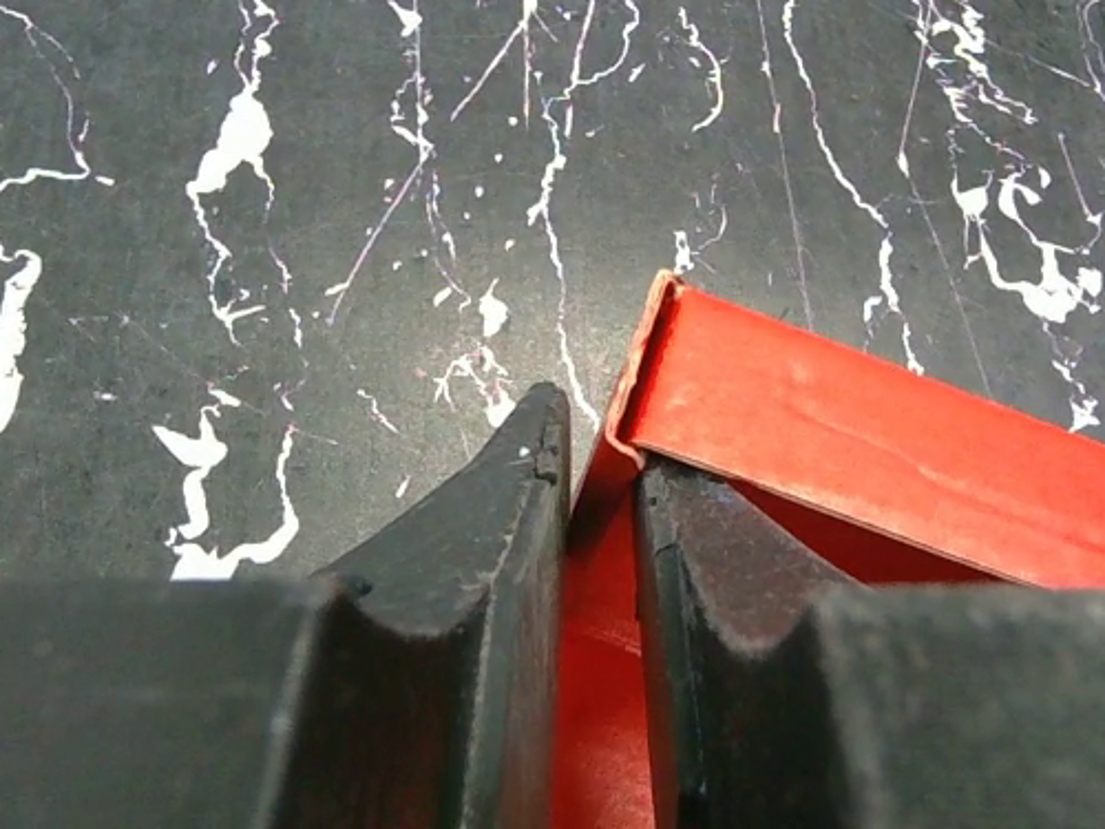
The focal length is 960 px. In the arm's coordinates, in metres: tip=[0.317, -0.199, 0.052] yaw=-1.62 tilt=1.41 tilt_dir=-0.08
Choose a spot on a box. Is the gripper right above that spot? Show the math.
Box: pixel (1019, 476)
Spot straight below the gripper: (597, 421)
Gap right in the picture ~ 0.042 m
Gap up in the picture ~ -0.022 m
Picture right, in the arm's axes = (cos(yaw), sin(yaw)) = (cos(-1.62), sin(-1.62)) = (-0.049, -0.999)
Picture up, in the arm's axes = (-sin(yaw), cos(yaw)) = (0.999, -0.049)
Move = gap right * picture right + gap up * picture up = 0.042 * (-0.049, -0.999) + (-0.022) * (0.999, -0.049) = (-0.024, -0.041) m
New position = tip + move = (0.317, -0.199) + (-0.024, -0.041) = (0.293, -0.240) m
Length of the move = sqrt((-0.024)**2 + (-0.041)**2) = 0.048 m
Lined up (within 0.02 m)? 0.048 >= 0.02, so no
